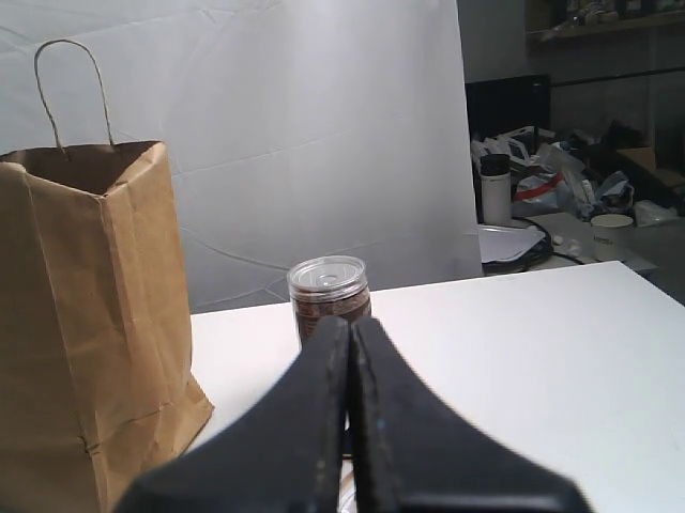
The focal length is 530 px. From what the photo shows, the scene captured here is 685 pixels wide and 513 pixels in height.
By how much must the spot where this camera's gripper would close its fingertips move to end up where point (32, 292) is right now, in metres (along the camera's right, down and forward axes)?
(-0.210, 0.006, 0.239)

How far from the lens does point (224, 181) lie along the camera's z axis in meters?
0.983

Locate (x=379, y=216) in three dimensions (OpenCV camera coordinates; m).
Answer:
(0.072, -0.034, 1.006)

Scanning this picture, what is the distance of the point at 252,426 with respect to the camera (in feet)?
0.233

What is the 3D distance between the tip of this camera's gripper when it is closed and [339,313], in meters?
0.363

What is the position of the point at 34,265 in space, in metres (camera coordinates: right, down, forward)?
(-0.204, 0.021, 0.354)

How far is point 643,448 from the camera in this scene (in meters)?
0.414

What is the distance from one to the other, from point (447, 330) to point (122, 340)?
1.201 feet

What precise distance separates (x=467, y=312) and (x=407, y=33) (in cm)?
50.4

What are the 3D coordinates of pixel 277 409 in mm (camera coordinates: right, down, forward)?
(-9, 25, 76)

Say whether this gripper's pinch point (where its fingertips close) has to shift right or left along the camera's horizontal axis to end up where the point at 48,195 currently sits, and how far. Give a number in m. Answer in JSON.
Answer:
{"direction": "left", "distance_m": 0.193}

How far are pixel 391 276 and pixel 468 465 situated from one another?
3.226 feet

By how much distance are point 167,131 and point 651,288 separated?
79.8 centimetres

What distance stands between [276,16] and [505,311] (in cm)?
61.4

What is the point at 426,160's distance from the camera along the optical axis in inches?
38.12

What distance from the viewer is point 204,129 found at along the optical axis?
956 millimetres

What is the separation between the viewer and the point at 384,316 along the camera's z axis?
66.6cm

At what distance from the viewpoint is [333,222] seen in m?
1.011

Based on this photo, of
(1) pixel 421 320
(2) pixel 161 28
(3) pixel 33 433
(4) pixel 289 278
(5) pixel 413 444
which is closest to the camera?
(5) pixel 413 444

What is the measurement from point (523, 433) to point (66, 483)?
361 mm

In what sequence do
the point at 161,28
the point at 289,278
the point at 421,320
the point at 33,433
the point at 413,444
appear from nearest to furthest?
the point at 413,444 → the point at 33,433 → the point at 289,278 → the point at 421,320 → the point at 161,28

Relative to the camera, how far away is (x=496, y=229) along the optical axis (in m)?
1.596

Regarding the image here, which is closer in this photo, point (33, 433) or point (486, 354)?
point (33, 433)

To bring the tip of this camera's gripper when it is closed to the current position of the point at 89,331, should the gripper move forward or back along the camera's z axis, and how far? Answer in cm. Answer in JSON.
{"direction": "forward", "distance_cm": 25.6}

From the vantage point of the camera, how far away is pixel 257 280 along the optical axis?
3.396ft

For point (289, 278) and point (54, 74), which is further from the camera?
point (54, 74)

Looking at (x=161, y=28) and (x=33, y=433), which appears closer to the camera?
(x=33, y=433)
